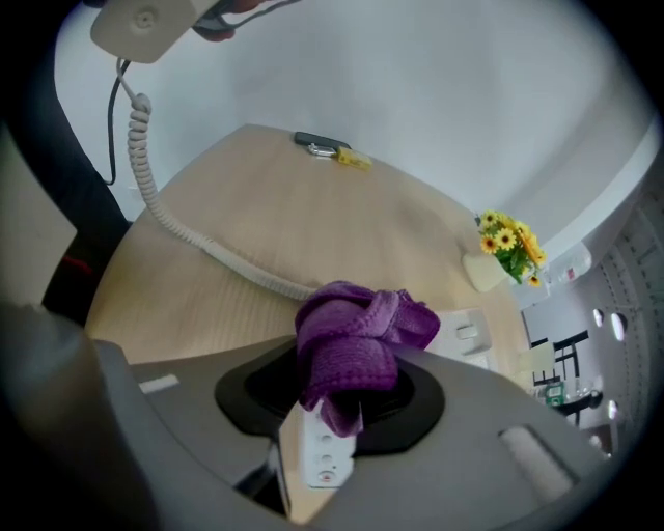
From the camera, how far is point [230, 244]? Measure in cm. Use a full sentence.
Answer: In camera coordinates, point [230, 244] has a depth of 17.0 cm.
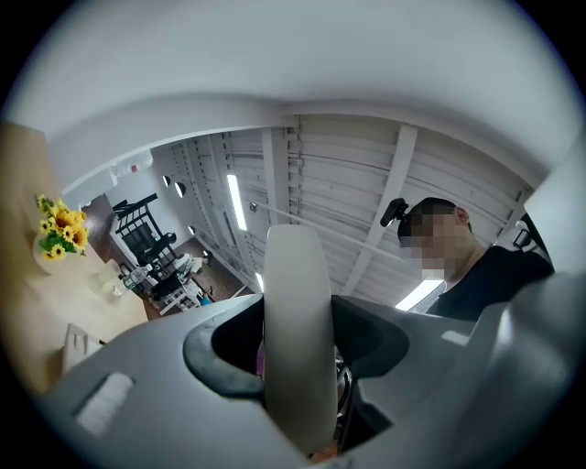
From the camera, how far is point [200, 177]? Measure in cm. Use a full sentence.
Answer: In camera coordinates, point [200, 177] has a depth of 401.0 cm.
